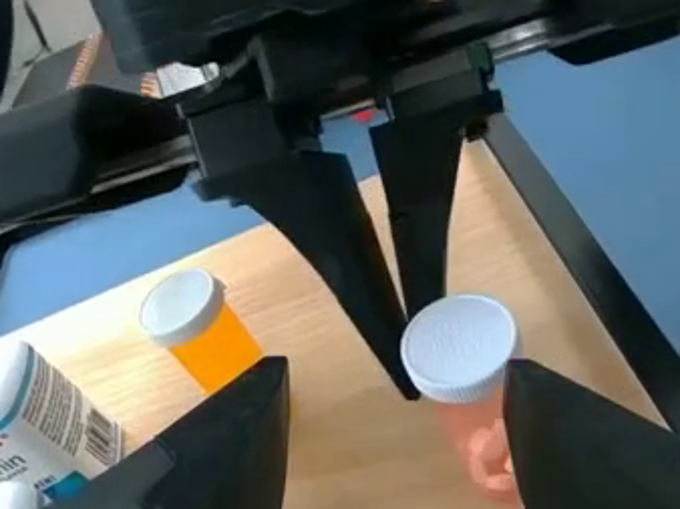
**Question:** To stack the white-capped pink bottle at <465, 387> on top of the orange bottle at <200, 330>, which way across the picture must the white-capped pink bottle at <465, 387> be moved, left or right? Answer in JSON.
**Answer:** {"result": "left"}

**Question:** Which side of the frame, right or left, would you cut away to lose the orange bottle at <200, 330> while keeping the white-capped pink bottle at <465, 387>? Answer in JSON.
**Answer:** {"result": "left"}

